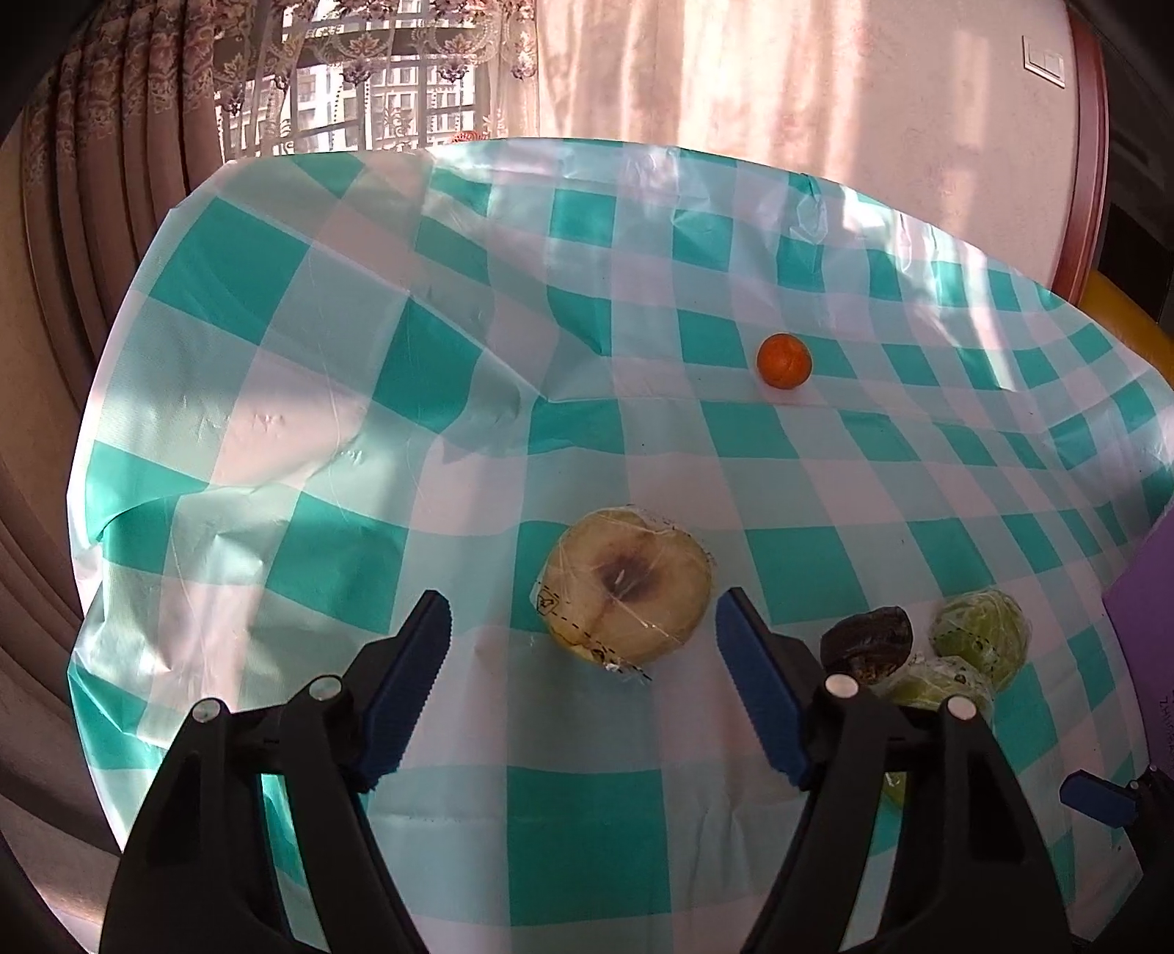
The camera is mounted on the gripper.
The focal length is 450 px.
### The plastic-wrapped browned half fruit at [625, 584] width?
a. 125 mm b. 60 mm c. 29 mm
b

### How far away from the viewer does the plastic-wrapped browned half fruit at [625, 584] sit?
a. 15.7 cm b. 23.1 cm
a

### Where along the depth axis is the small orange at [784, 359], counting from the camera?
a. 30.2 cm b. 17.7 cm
a

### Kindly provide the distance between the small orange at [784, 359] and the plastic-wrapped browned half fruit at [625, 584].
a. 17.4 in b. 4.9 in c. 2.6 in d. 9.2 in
d

